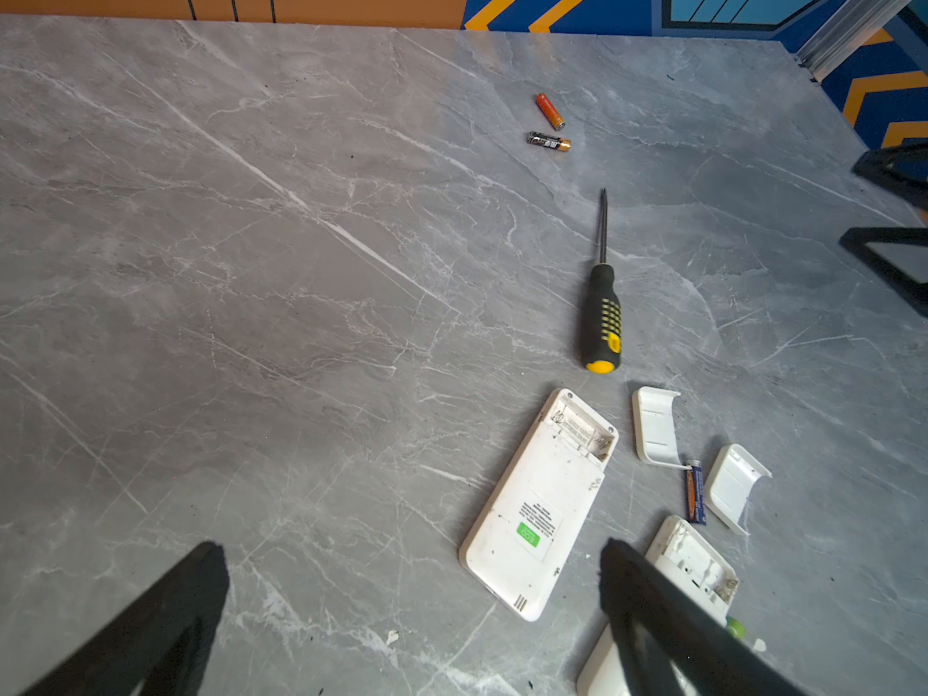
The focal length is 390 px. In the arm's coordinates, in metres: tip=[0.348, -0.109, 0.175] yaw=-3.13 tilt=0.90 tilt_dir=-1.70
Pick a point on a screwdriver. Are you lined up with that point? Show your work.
Screwdriver: pixel (600, 327)
Spot straight below the gripper: (364, 544)
Gap right in the image ≈ 0.176 m
Gap up in the image ≈ 0.142 m
Image right, in the arm's axes = (cos(yaw), sin(yaw)) = (cos(-3.13), sin(-3.13)) = (-1.000, -0.012)
Image up, in the arm's axes = (-sin(yaw), cos(yaw)) = (0.012, -1.000)
Move = gap right * image right + gap up * image up = 0.176 * (-1.000, -0.012) + 0.142 * (0.012, -1.000) = (-0.174, -0.144) m
New position = tip + move = (0.348, -0.109) + (-0.174, -0.144) = (0.174, -0.253) m
Distance to move = sqrt((-0.174)^2 + (-0.144)^2) = 0.226 m
Lined up (within 0.02 m)? 0.226 >= 0.02, so no
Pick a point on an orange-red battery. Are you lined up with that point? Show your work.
Orange-red battery: pixel (553, 117)
Spot straight below the gripper: (364, 544)
Gap right in the image ≈ 0.178 m
Gap up in the image ≈ 0.372 m
Image right, in the arm's axes = (cos(yaw), sin(yaw)) = (cos(-3.13), sin(-3.13)) = (-1.000, -0.012)
Image up, in the arm's axes = (-sin(yaw), cos(yaw)) = (0.012, -1.000)
Move = gap right * image right + gap up * image up = 0.178 * (-1.000, -0.012) + 0.372 * (0.012, -1.000) = (-0.174, -0.374) m
New position = tip + move = (0.348, -0.109) + (-0.174, -0.374) = (0.174, -0.483) m
Distance to move = sqrt((-0.174)^2 + (-0.374)^2) = 0.412 m
Lined up (within 0.02 m)? 0.412 >= 0.02, so no
